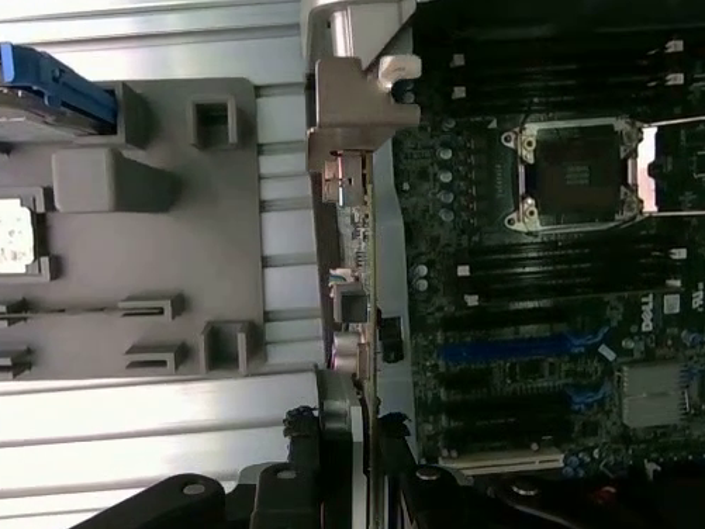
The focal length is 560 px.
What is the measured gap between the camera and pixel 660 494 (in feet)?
1.278

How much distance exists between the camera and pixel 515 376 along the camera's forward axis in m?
0.399

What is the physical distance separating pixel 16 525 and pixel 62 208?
0.301 metres

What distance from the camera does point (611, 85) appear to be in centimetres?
38.2

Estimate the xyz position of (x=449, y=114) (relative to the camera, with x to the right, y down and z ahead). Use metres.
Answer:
(0.064, -0.100, 0.374)

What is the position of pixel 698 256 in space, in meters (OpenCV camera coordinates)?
(0.242, -0.005, 0.403)

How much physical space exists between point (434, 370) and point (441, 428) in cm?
4.3

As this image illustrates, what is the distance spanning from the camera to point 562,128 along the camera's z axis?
382 mm

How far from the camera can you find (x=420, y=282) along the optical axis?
38.4cm

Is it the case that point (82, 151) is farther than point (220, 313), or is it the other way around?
point (220, 313)

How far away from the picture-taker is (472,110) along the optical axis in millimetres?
375

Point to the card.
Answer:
[348,206]

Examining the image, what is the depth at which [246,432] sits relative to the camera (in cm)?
40.6

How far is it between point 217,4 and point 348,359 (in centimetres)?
30.9

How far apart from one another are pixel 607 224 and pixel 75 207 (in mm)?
335

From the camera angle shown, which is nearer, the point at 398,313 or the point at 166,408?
the point at 398,313

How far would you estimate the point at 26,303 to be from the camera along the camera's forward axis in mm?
374

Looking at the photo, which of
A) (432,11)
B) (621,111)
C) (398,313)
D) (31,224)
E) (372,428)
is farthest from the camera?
(621,111)
